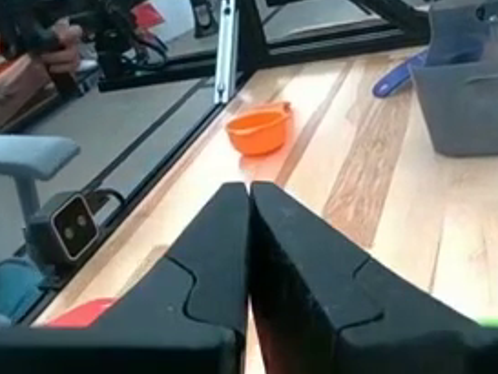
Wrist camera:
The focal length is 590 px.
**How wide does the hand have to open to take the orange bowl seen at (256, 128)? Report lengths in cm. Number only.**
6

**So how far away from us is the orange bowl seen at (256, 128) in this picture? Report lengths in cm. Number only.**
57

